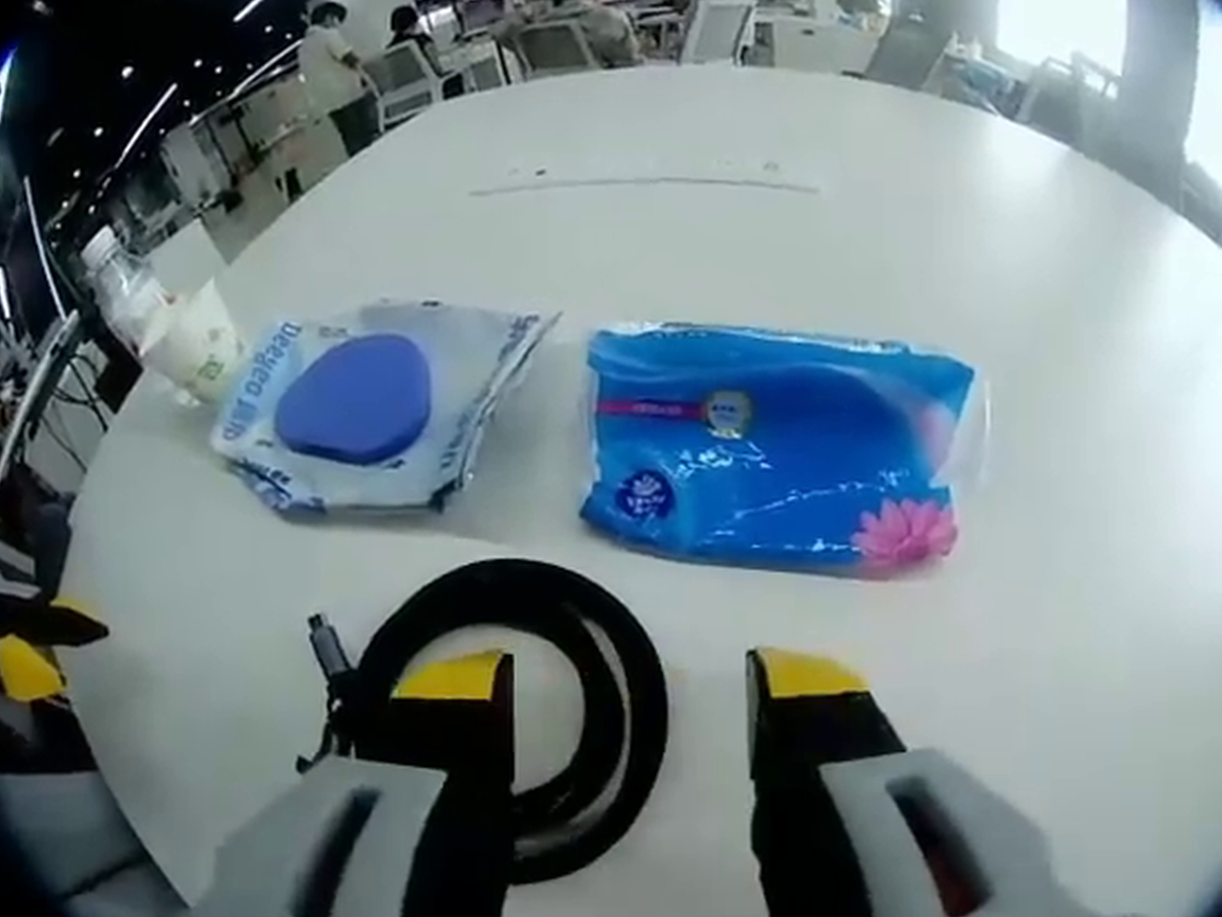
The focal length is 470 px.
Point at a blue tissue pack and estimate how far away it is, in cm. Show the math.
Location: (746, 446)
Endpoints: (760, 564), (785, 331)
Apparent size = √((785 - 760)² + (564 - 331)²) = 234 px
True size ≈ 7.7 cm
Depth = focal length × true size / apparent size = 470 × 7.7 / 234 = 15.5 cm
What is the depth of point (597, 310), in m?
0.233
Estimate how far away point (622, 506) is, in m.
0.156
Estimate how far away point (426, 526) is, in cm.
17.4
